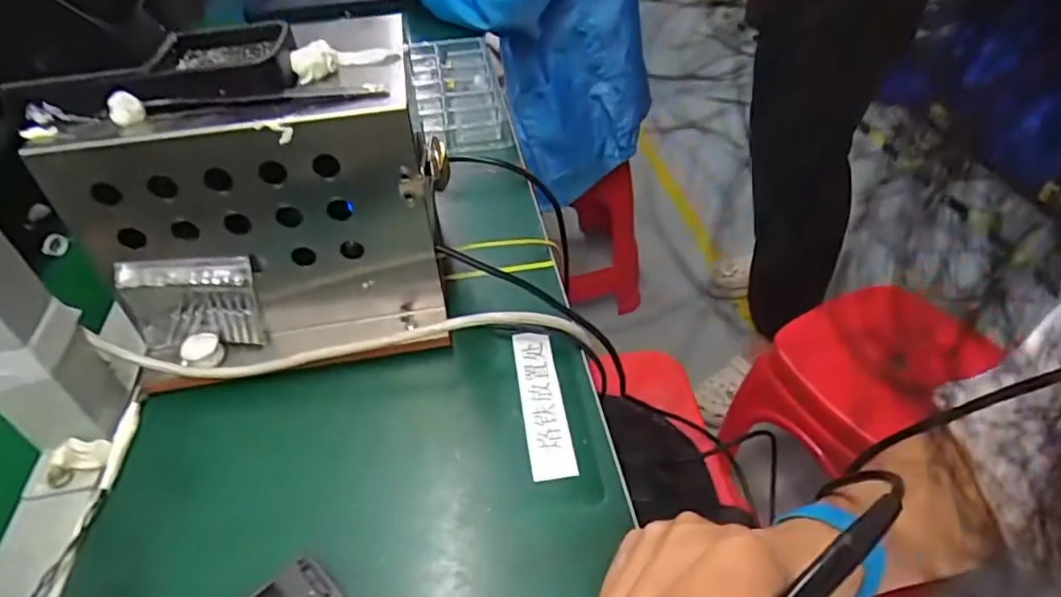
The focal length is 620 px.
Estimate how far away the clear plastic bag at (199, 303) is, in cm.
39.2
